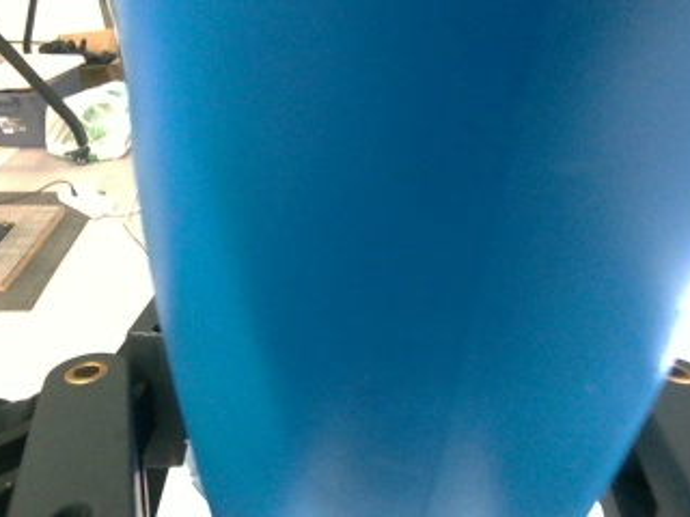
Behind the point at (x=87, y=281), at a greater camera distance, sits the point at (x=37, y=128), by 26.1 in.
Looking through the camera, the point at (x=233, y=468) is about 2.5 in away.
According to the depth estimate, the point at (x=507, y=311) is 1.8 in from the camera.
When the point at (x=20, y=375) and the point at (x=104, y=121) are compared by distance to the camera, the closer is the point at (x=20, y=375).
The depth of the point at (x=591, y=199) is 1.6 in.
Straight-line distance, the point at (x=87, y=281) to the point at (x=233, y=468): 57.8 in.
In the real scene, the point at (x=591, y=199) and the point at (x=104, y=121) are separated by 91.2 in, point to point.
